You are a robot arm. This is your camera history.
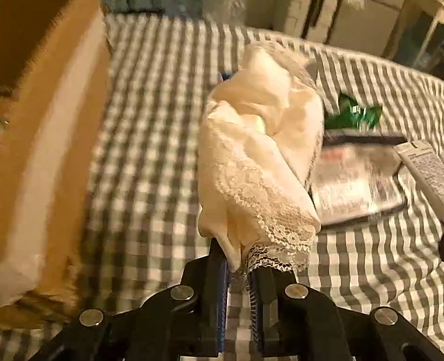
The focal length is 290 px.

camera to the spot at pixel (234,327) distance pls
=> 200 mm.
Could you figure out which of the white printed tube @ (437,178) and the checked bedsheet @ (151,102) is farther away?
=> The checked bedsheet.
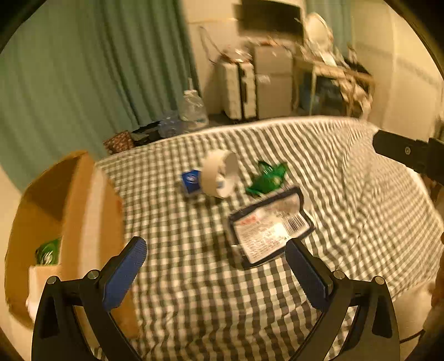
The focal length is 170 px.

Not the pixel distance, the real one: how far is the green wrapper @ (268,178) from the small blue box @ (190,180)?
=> 131 mm.
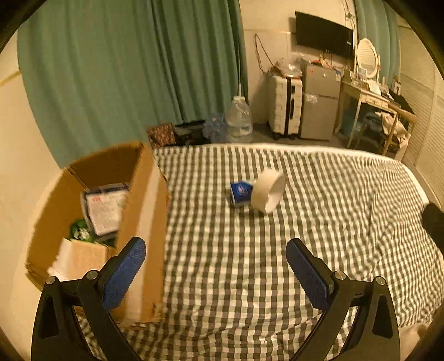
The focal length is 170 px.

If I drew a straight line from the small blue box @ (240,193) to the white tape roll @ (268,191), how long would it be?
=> 59 mm.
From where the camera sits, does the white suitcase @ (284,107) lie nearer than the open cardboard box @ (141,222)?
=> No.
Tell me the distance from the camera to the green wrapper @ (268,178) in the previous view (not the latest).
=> 269 mm.
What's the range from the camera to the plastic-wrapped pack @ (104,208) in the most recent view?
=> 268 mm.
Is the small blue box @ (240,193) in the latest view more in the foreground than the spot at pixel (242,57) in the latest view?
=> Yes.
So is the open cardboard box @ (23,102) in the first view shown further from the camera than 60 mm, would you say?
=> Yes.
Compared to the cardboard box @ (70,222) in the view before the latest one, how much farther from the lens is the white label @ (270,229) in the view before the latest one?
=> 70 mm.
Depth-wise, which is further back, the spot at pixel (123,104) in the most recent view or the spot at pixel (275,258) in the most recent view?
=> The spot at pixel (123,104) in the most recent view.
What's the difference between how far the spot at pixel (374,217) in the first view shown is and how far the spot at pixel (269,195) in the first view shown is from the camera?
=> 159 mm.
